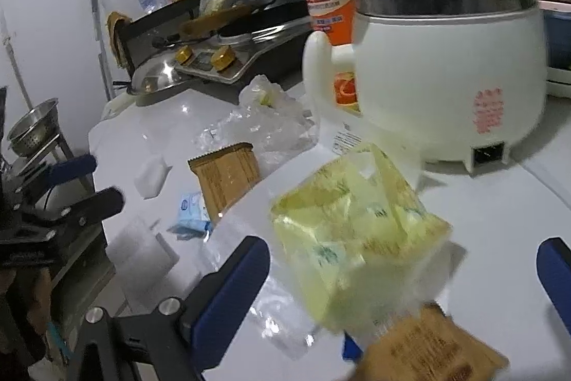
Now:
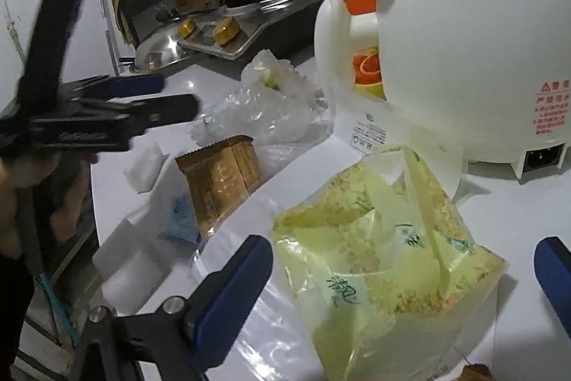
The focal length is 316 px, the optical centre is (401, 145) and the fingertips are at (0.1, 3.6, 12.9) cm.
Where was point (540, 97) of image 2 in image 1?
[477, 103]
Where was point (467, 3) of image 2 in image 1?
[421, 35]
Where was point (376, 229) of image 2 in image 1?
[352, 207]
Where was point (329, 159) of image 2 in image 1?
[316, 160]
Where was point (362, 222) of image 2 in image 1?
[341, 202]
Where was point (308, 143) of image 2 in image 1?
[298, 150]
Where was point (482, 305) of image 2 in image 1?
[432, 259]
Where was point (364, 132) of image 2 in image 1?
[343, 139]
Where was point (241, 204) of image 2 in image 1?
[244, 195]
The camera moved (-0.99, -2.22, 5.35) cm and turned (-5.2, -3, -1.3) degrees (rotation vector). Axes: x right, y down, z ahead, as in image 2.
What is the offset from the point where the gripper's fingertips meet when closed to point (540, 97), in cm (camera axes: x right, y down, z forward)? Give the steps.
Same point in image 1: (477, 103)
Lens distortion: too large to triangulate
Estimated depth: about 16.4 cm
Right of the camera: about 7.8 cm
Down from the camera: about -2.7 cm
Offset = (right, down, depth) - fingertips = (7.8, -2.7, 16.4) - (0.1, 3.6, 12.9) = (7.7, -6.3, 3.5) cm
Is that point where the fingertips would close? no
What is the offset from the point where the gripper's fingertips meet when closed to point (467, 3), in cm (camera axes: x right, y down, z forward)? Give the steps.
Same point in image 1: (421, 35)
Lens distortion: too large to triangulate
Estimated depth: about 14.6 cm
Right of the camera: about 3.3 cm
Down from the camera: about -7.2 cm
Offset = (right, down, depth) - fingertips = (3.3, -7.2, 14.6) - (0.1, 3.6, 12.9) = (3.2, -10.8, 1.7) cm
Is that point where the fingertips would close? no
